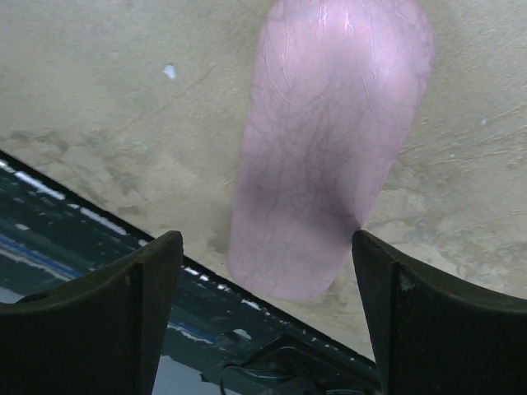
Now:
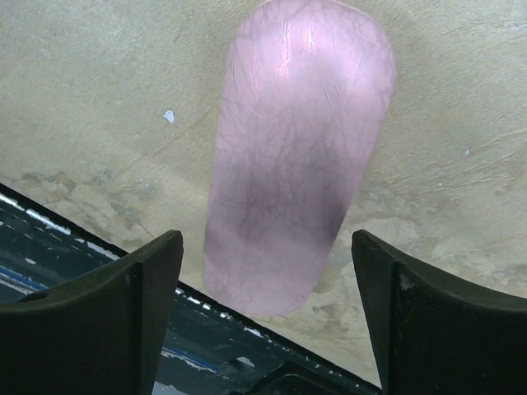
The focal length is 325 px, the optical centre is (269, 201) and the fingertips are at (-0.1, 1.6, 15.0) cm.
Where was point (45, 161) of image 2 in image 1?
[35, 119]
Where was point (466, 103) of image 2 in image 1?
[488, 66]
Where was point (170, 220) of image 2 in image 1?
[168, 187]
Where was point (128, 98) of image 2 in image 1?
[124, 50]
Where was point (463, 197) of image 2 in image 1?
[474, 170]
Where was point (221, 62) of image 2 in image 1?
[228, 11]
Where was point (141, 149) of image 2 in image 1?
[138, 108]
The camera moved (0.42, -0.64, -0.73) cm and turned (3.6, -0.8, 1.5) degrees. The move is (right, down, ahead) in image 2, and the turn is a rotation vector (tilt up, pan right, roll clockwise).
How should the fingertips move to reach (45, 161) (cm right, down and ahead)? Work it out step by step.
In image 1: (35, 119)
Lens distortion: small
Without the rotation = (35, 119) rotated by (-3.6, 0.8, -1.5) degrees = (43, 147)
Disparity in y = 147 − 161 = -14 px
Pixels from centre = 147 − 201 = -54 px
Depth = (focal length × move down − pixels from centre × move ahead) ÷ disparity = (325 × (-0.64) − (-54) × (-0.73)) ÷ (-14) = (-208 − 39.42) ÷ (-14) = -247.42 ÷ (-14) = 17.7 cm
Right of the camera ≈ -12.4 cm
Down from the camera ≈ -2.2 cm
From the fingertips = (right, down, depth) − fingertips = (-12.4, -2.2, 17.7) − (-0.1, 1.6, 15.0) = (-12.3, -3.8, 2.7) cm
If I closed now, would that point be between the fingertips? no
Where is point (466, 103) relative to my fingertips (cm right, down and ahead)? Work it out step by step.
In image 1: (488, 66)
Lens distortion: small
Without the rotation = (488, 66) rotated by (-3.6, 0.8, -1.5) degrees = (486, 83)
Disparity in x = 486 − 466 = 20 px
Pixels from centre = 486 − 269 = 217 px
Depth = (focal length × move right − pixels from centre × move ahead) ÷ disparity = (325 × 0.42 − 217 × (-0.73)) ÷ 20 = (136.5 − (-158.41)) ÷ 20 = 294.91 ÷ 20 = 14.7 cm
Right of the camera ≈ 9.1 cm
Down from the camera ≈ -4.5 cm
From the fingertips = (right, down, depth) − fingertips = (9.1, -4.5, 14.7) − (-0.1, 1.6, 15.0) = (9.2, -6.1, -0.3) cm
If I closed now, would that point be between the fingertips? no
